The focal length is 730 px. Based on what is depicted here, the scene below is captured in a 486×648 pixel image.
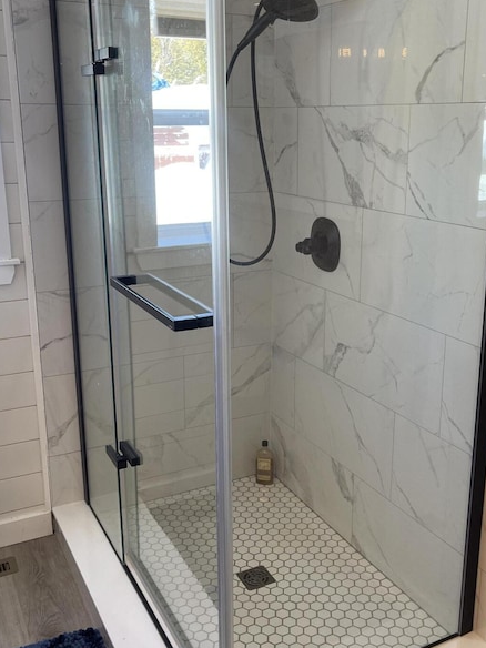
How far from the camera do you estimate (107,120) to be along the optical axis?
2010 mm

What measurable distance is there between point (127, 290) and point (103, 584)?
36.7 inches

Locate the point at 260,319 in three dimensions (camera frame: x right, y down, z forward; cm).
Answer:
(4, -1, 168)

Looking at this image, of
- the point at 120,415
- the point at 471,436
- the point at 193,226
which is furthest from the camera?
the point at 120,415

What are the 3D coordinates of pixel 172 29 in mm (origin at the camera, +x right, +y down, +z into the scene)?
(-144, -605, 1492)

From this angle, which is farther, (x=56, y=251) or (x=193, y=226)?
(x=56, y=251)

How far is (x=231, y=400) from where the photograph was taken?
1.58m

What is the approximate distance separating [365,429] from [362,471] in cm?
13

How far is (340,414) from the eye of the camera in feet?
6.72

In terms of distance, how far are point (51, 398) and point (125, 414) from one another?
495 millimetres

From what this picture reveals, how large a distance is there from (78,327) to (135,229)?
746mm

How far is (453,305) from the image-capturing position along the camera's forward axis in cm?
181

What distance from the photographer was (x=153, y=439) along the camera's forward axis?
6.71 ft

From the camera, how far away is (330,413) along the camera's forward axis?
2.04 m

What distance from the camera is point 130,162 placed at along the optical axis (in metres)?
1.88

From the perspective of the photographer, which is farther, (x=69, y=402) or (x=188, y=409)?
(x=69, y=402)

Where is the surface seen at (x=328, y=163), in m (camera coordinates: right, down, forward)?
(0.20, -0.38, 1.71)

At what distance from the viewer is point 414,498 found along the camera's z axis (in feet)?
6.66

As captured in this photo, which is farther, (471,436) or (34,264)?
(34,264)

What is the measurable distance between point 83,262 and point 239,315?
38.2 inches

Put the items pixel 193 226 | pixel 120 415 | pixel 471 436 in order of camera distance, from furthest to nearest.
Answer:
pixel 120 415 → pixel 471 436 → pixel 193 226

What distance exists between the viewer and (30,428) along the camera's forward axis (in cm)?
261

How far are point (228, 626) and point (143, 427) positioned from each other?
651 millimetres
